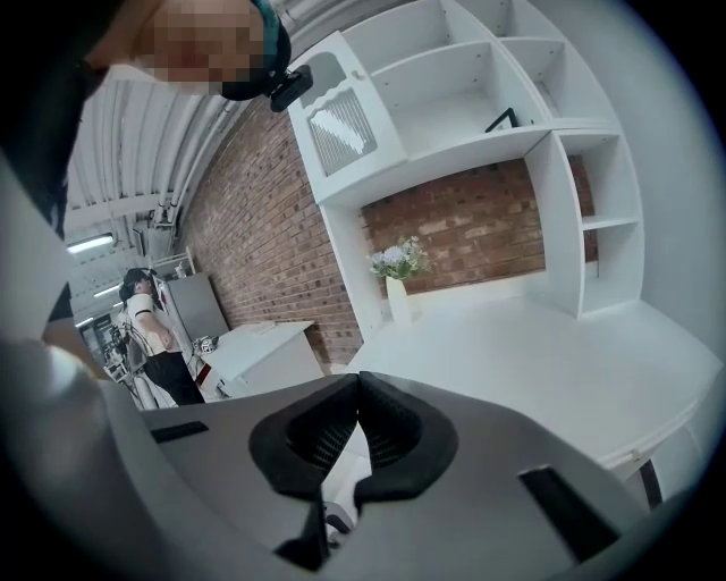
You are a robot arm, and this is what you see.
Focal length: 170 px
Input: If you stretched a string from point (x=368, y=221) straight to point (x=394, y=148), how long would it be, in cm?
Output: 42.5
Input: How far is point (x=368, y=221) from me, looking through this camera, in cm?
Output: 77.5
Input: what depth is point (x=421, y=207) at
Report lengths in cm.
Output: 65.8
Input: Where along the depth axis is point (x=224, y=380), counting from the camera, in cm?
Output: 107.2
